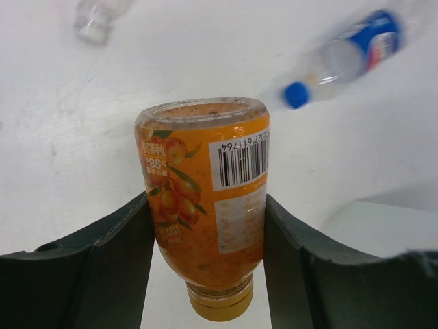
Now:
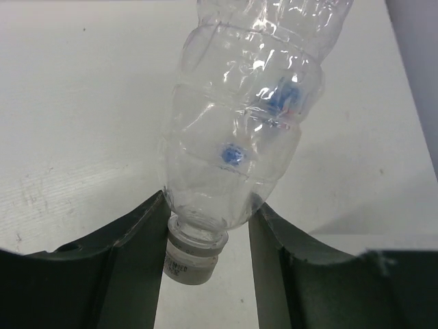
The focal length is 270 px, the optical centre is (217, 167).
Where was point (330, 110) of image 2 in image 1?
[420, 59]
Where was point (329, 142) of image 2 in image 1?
[408, 99]
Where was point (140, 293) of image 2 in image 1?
on the gripper
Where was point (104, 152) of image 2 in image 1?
[150, 70]
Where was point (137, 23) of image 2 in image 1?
out of view
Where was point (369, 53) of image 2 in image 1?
out of view
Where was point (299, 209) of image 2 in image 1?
[355, 171]
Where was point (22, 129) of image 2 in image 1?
[62, 29]
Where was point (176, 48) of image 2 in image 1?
out of view
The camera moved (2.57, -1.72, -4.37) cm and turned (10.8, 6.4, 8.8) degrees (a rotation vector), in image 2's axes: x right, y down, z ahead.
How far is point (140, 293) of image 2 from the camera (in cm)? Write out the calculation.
Same point in image 1: it moves with the camera, so can't triangulate
Depth ≈ 9.5 cm
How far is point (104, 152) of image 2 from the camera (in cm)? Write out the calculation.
Same point in image 1: (150, 70)
Lens distortion: small
Without the rotation = (150, 70) rotated by (-10.8, -6.4, -8.8) degrees = (111, 135)
Shift in y = 135 − 152 = -17 px
Pixels from centre = 135 − 167 = -32 px
Depth = (focal length × move down − pixels from centre × move ahead) ÷ shift = (270 × (-1.72) − (-32) × (-4.37)) ÷ (-17) = (-464.4 − 139.84) ÷ (-17) = -604.24 ÷ (-17) = 35.5 cm
